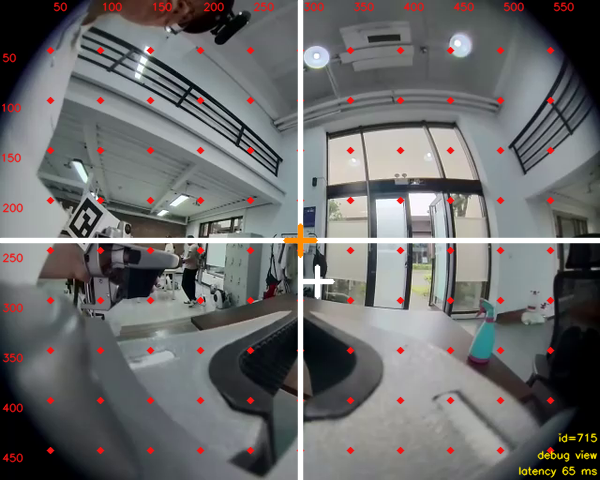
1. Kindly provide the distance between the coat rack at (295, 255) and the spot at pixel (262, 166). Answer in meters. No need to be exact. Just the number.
1.8
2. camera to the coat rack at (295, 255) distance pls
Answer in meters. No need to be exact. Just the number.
2.5
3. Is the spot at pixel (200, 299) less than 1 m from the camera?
no
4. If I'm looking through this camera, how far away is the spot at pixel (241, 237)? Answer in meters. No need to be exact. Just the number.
3.1
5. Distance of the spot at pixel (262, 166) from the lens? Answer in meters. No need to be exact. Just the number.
2.4
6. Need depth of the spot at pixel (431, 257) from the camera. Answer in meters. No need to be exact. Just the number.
2.3
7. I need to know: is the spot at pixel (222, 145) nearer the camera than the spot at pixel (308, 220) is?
yes
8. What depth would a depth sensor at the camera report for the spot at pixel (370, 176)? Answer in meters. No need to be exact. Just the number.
2.6
